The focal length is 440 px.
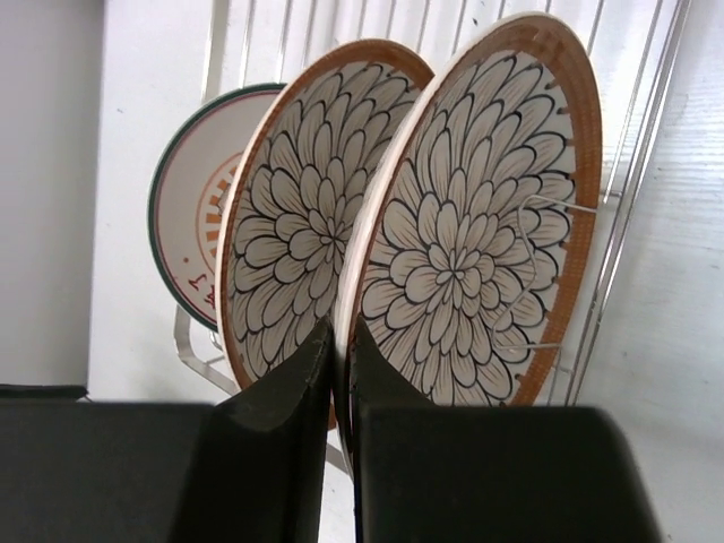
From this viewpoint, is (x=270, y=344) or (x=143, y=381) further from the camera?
(x=143, y=381)

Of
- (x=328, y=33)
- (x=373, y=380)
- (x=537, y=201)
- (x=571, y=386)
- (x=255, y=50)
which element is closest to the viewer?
(x=373, y=380)

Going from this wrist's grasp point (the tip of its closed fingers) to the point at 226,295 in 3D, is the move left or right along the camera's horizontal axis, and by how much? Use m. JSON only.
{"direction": "left", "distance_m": 0.051}

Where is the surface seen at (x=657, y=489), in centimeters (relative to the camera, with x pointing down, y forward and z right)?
(12.6, 26.2, 17.7)

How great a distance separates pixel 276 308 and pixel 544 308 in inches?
6.50

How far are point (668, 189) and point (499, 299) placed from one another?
119 mm

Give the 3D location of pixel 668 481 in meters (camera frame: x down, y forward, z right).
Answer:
(0.120, 0.258, 0.180)

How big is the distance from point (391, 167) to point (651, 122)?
217 millimetres

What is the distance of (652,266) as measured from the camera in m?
0.26

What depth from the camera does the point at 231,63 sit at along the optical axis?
50.0 cm

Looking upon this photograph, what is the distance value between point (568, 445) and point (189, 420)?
29mm

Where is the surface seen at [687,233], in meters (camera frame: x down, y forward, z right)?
(-0.025, 0.249, 0.185)

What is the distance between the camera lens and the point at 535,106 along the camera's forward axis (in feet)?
0.68

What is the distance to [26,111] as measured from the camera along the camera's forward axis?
0.70 m

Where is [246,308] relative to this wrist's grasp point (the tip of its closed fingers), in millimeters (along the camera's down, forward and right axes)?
(-3, 47, -45)

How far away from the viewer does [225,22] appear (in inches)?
19.90

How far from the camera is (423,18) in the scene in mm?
347

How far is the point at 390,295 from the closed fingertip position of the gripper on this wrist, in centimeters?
5.4

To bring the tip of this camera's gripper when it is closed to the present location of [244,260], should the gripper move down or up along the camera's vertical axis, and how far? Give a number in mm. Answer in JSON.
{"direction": "up", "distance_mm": 24}

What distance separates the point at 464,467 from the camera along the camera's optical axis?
0.103ft

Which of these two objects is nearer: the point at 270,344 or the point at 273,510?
the point at 273,510

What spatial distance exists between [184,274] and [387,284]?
0.17 m

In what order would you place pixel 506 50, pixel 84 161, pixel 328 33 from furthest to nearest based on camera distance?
1. pixel 84 161
2. pixel 328 33
3. pixel 506 50

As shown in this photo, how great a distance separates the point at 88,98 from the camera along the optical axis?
2.495 ft

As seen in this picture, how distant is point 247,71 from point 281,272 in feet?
1.20

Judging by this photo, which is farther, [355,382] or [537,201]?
[537,201]

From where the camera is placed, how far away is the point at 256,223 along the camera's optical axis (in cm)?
19.5
